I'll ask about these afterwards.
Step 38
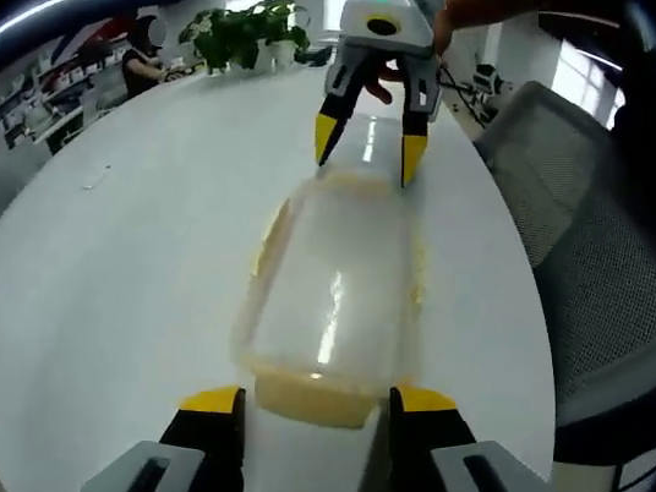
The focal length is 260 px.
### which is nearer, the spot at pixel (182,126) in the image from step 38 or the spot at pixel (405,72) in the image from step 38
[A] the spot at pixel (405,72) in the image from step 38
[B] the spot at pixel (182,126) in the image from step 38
A

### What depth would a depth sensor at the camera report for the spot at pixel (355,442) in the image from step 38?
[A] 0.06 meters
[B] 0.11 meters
B

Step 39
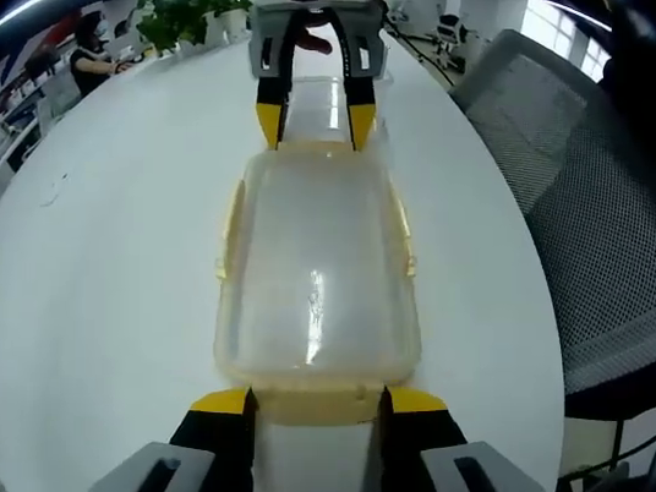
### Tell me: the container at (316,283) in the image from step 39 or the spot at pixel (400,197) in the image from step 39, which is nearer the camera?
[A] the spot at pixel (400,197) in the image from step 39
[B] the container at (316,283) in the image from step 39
B

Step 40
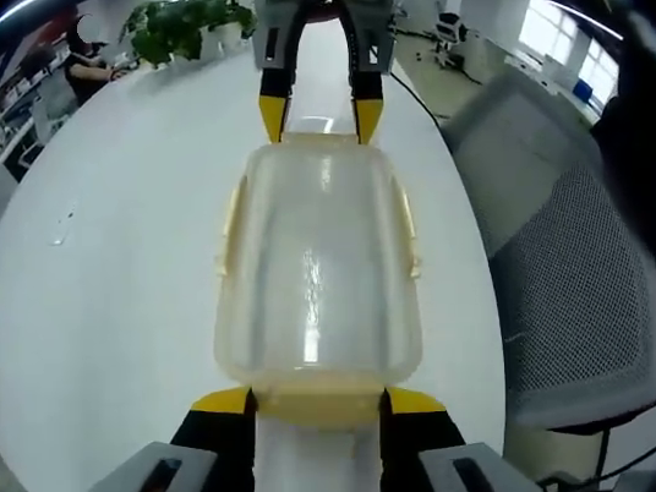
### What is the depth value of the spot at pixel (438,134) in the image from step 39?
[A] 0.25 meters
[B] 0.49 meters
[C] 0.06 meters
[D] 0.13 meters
A

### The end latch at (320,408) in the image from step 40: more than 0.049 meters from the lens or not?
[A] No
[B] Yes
B

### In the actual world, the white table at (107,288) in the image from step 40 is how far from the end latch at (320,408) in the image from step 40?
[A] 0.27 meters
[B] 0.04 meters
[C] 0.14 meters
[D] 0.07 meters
A

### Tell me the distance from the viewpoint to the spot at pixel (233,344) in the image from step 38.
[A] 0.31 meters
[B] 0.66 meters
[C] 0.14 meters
C

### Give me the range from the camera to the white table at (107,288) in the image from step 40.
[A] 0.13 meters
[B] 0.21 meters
B

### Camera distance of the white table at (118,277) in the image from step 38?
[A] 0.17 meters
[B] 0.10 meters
A

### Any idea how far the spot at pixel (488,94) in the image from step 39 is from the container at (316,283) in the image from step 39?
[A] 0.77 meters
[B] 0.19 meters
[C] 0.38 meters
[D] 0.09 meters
C

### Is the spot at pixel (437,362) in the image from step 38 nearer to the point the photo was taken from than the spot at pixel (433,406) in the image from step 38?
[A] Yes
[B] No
B

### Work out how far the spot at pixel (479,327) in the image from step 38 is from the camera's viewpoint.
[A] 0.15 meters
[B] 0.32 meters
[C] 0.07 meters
A

